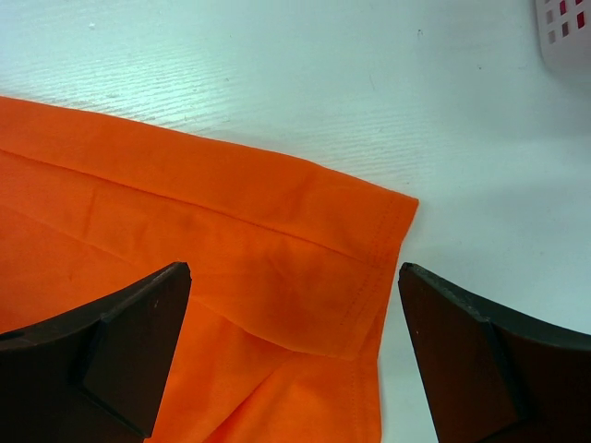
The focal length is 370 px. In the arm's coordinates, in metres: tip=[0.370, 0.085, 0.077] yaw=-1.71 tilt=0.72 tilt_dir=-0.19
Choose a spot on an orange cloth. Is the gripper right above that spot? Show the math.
Orange cloth: pixel (288, 242)
Spot straight below the gripper: (289, 240)
Error right in the picture ≈ -0.001 m
Error up in the picture ≈ -0.001 m
Picture right, in the arm's axes = (cos(yaw), sin(yaw)) = (cos(-1.71), sin(-1.71)) = (-0.139, -0.990)
Picture up, in the arm's axes = (-sin(yaw), cos(yaw)) = (0.990, -0.139)
Move = error right × picture right + error up × picture up = -0.001 × (-0.139, -0.990) + (-0.001) × (0.990, -0.139) = (-0.001, 0.001) m
Target = tip + move = (0.370, 0.085) + (-0.001, 0.001) = (0.369, 0.086) m
Length of the move = √((-0.001)² + 0.001²) = 0.001 m
Lined up (within 0.02 m)? 0.001 < 0.02, so yes
